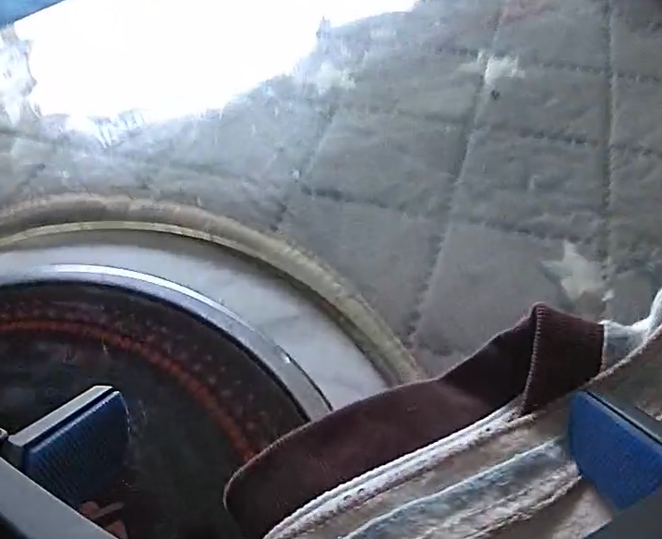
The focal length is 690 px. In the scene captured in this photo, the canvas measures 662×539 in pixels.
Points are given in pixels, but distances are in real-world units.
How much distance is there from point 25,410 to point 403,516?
0.437ft

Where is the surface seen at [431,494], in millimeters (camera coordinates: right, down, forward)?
(20, 45, 131)

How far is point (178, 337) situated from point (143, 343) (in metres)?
0.01

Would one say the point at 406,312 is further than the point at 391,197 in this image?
No

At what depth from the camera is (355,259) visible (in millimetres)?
223

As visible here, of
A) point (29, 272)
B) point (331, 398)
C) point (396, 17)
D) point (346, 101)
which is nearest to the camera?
point (331, 398)

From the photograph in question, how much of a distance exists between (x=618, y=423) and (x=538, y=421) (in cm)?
2.9

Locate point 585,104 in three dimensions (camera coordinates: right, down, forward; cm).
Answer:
(10.5, -6.7, 26.3)

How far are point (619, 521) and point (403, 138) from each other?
0.20m

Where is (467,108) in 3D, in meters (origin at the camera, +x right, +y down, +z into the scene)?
(0.055, -0.064, 0.269)

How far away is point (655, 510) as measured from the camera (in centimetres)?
7.5

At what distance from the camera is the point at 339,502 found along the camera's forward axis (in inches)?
5.17

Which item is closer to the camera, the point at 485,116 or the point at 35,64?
the point at 485,116

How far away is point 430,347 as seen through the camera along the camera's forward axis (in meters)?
0.20

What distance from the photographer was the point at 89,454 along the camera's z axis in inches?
4.84

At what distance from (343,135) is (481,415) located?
140 mm

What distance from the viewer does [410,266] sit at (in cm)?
21.9

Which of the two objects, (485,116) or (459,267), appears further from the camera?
(485,116)

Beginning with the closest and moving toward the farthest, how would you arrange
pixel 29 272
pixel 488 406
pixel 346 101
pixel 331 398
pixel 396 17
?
pixel 488 406, pixel 331 398, pixel 29 272, pixel 346 101, pixel 396 17

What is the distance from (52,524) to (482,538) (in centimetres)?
8.1

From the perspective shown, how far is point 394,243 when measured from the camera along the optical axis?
8.88 inches

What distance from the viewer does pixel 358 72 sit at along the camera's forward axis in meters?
0.29

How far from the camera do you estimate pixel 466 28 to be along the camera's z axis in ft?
1.02
